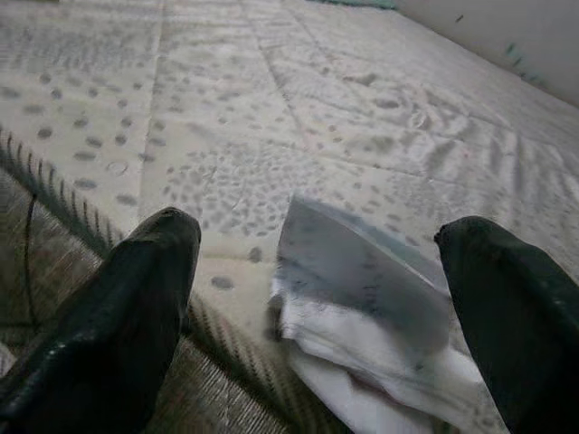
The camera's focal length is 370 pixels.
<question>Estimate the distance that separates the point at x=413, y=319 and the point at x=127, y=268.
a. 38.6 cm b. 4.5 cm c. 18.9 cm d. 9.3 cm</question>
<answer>d</answer>
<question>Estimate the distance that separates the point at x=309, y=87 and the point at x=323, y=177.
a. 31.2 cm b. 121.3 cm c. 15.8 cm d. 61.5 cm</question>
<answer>c</answer>
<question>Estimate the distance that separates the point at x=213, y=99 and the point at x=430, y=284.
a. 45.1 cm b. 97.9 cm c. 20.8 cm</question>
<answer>c</answer>
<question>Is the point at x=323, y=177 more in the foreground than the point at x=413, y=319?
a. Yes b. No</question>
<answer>b</answer>
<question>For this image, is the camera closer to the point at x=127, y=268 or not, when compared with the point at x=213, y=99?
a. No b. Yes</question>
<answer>b</answer>
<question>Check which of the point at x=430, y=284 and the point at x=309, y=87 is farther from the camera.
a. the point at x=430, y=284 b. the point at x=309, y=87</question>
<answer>b</answer>
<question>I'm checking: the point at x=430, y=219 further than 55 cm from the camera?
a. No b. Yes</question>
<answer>a</answer>
